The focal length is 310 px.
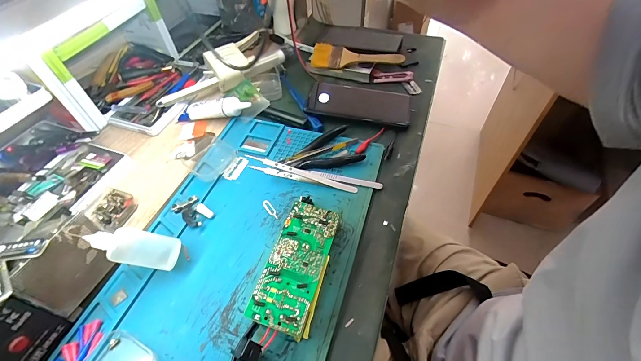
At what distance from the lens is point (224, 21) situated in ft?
2.146

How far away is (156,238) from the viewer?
0.333 m

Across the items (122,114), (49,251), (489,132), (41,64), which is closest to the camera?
(49,251)

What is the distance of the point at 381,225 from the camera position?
0.369 metres

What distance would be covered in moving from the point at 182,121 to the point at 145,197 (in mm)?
154

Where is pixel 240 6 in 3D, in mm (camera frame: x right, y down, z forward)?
(-164, -356, 627)

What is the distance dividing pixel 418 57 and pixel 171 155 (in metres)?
0.470

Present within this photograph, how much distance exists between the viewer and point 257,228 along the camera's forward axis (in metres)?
0.376

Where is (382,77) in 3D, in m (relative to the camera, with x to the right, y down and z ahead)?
(0.111, -0.185, 0.547)

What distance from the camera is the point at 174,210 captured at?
39.1 cm

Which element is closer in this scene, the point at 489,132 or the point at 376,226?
the point at 376,226

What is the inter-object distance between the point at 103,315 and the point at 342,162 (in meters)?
0.321

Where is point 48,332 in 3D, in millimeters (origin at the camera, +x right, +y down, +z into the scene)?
(-255, 142, 287)

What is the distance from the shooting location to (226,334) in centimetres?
30.0

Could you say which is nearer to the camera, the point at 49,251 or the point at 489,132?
the point at 49,251

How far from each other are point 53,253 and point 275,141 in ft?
0.945

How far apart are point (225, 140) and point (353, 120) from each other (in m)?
0.196

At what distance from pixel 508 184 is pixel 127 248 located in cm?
111.9

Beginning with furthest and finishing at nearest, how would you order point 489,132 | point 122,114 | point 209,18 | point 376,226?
point 489,132 > point 209,18 > point 122,114 > point 376,226

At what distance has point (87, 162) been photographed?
1.489ft

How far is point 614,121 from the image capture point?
25.1 centimetres

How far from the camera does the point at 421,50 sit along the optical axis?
588 mm

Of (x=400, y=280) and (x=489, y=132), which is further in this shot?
(x=489, y=132)
